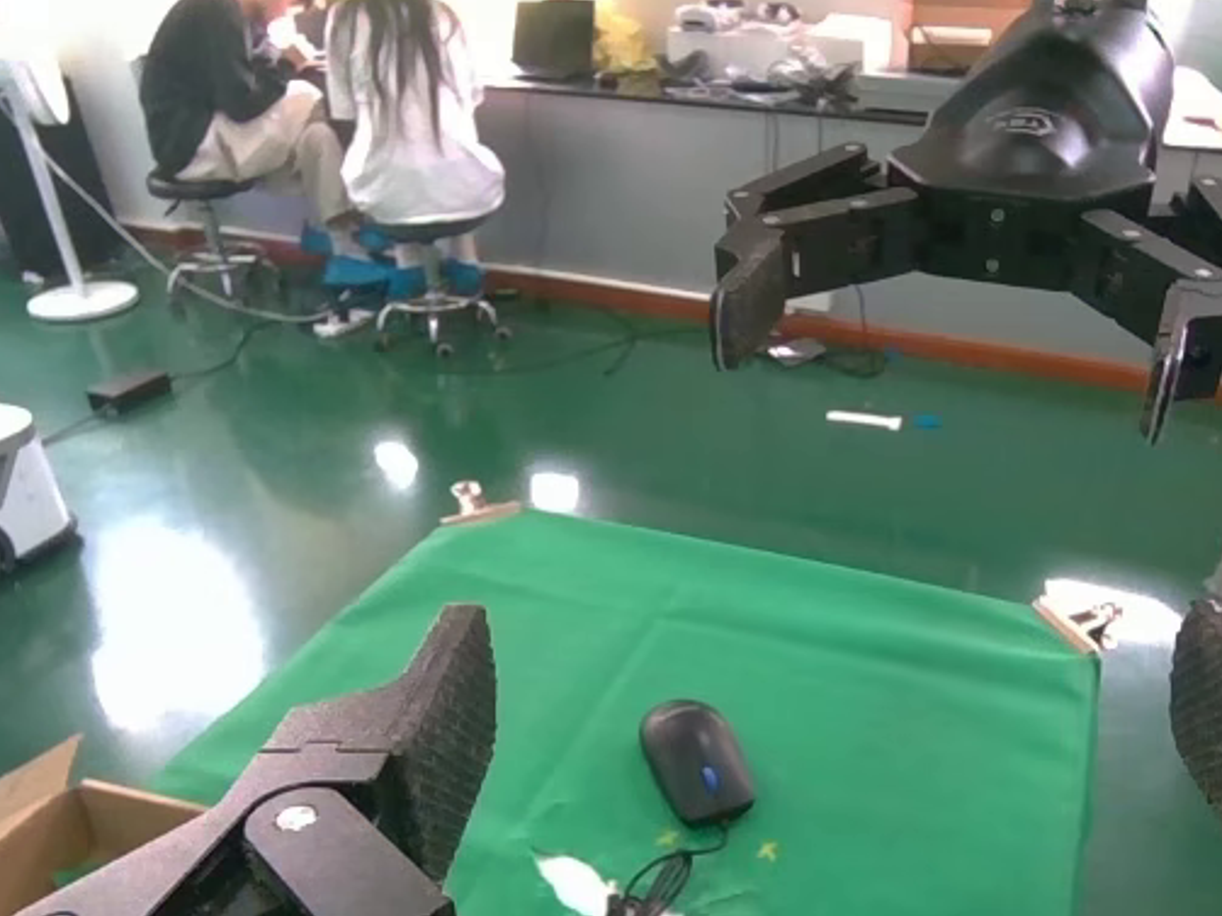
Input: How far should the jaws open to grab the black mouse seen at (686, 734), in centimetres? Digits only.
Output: 5.7
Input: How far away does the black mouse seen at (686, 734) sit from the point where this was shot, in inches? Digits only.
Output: 26.7
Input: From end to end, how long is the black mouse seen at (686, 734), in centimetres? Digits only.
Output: 8.5
